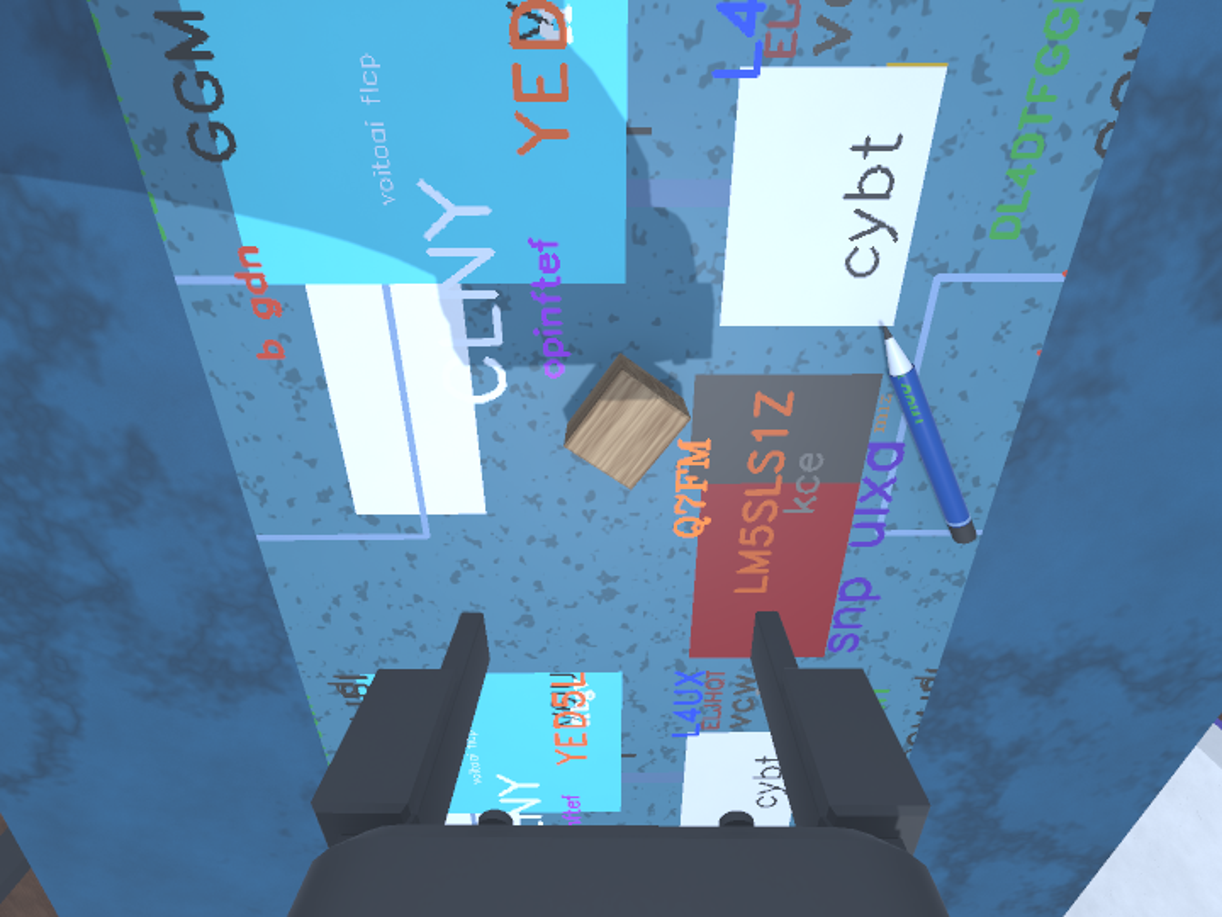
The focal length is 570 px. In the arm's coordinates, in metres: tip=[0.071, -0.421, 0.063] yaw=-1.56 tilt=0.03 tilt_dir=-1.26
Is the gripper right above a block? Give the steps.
Block: at (627, 421)
Spot straight below the gripper: (612, 449)
Gap right in the image ≈ 0.006 m
Gap up in the image ≈ 0.012 m
Image right, in the arm's axes = (cos(yaw), sin(yaw)) = (cos(-1.56), sin(-1.56)) = (0.011, -1.000)
Image up, in the arm's axes = (-sin(yaw), cos(yaw)) = (1.000, 0.011)
Move = gap right * image right + gap up * image up = 0.006 * (0.011, -1.000) + 0.012 * (1.000, 0.011) = (0.012, -0.006) m
Target = tip + move = (0.071, -0.421) + (0.012, -0.006) = (0.083, -0.427) m
Length of the move = sqrt(0.012^2 + (-0.006)^2) = 0.013 m
Lined up (within 0.02 m)? 0.013 < 0.02, so yes
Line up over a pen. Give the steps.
Pen: at (929, 442)
Spot straight below the gripper: (612, 449)
Gap right in the image ≈ 0.141 m
Gap up in the image ≈ -0.008 m
Image right, in the arm's axes = (cos(yaw), sin(yaw)) = (cos(-1.56), sin(-1.56)) = (0.011, -1.000)
Image up, in the arm's axes = (-sin(yaw), cos(yaw)) = (1.000, 0.011)
Move = gap right * image right + gap up * image up = 0.141 * (0.011, -1.000) + (-0.008) * (1.000, 0.011) = (-0.006, -0.141) m
Target = tip + move = (0.071, -0.421) + (-0.006, -0.141) = (0.065, -0.562) m
Length of the move = sqrt((-0.006)^2 + (-0.141)^2) = 0.141 m
Lined up to begin with (within 0.02 m)? 0.141 >= 0.02, so no
